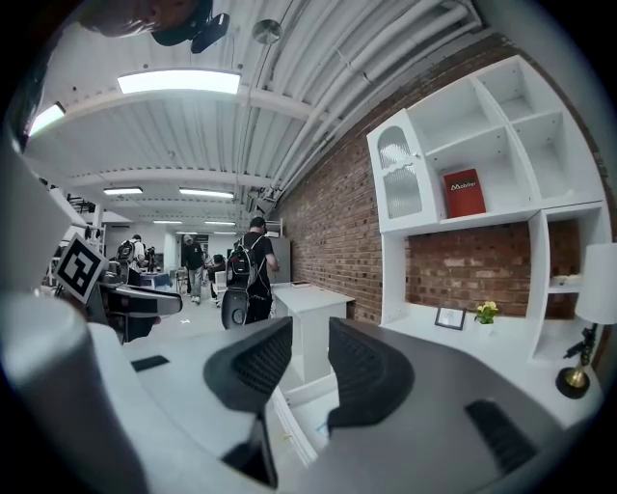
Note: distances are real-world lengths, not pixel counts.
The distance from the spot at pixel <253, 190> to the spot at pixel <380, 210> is 3.53 metres.
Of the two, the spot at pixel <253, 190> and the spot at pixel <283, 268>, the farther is the spot at pixel <253, 190>.
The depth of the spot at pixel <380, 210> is 0.73 metres.
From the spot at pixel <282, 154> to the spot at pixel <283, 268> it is 2.00 metres.
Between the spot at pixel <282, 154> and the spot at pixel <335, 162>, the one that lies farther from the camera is the spot at pixel <282, 154>.
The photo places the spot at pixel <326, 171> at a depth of 1.77 metres.
